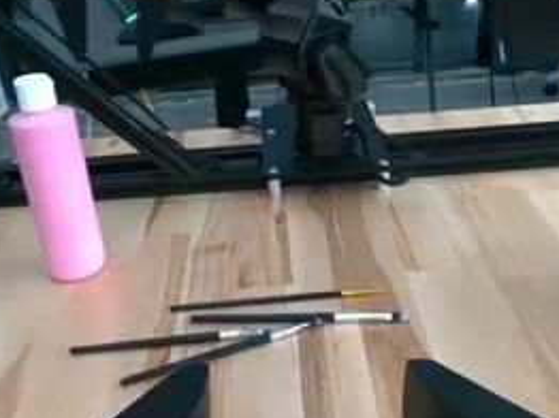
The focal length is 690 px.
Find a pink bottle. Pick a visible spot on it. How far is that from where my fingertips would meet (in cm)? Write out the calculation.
Where the fingertips would meet: pixel (320, 383), depth ~ 10.9 cm
Pink bottle: pixel (48, 139), depth ~ 50.6 cm
Ahead = object depth - fingertip depth = 50.6 - 10.9 = 39.7 cm
Right of the fingertips ~ -16.1 cm
Down from the fingertips ~ -11.1 cm
Distance = sqrt(ahead**2 + right**2 + down**2) = sqrt(39.7**2 + (-16.1)**2 + (-11.1)**2) = 44.3 cm
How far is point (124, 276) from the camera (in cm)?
57.0
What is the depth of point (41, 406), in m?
0.439
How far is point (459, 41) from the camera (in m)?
3.610
